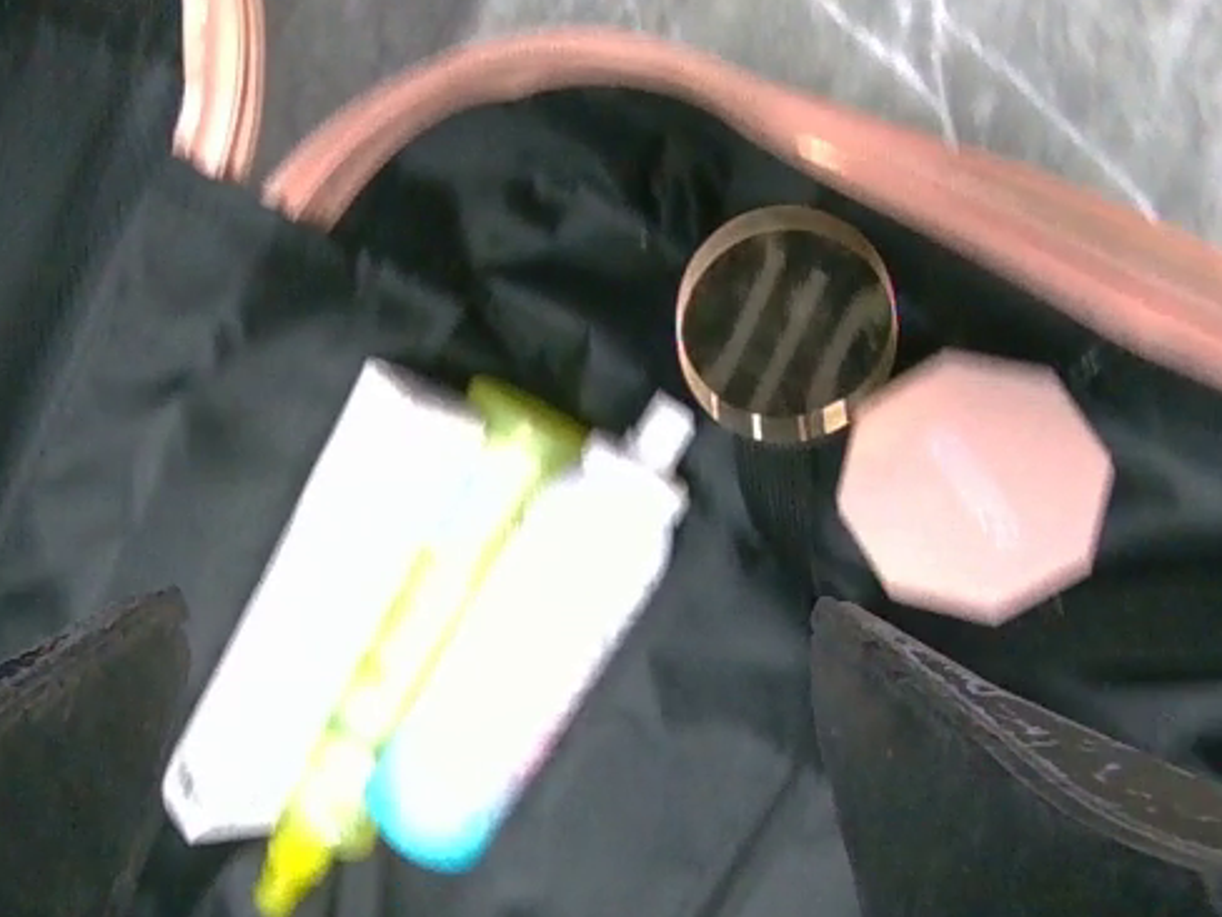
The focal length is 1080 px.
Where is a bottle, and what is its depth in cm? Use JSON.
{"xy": [582, 567], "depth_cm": 32.0}
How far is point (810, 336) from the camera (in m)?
0.27
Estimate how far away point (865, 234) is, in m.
0.27
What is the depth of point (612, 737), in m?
0.35
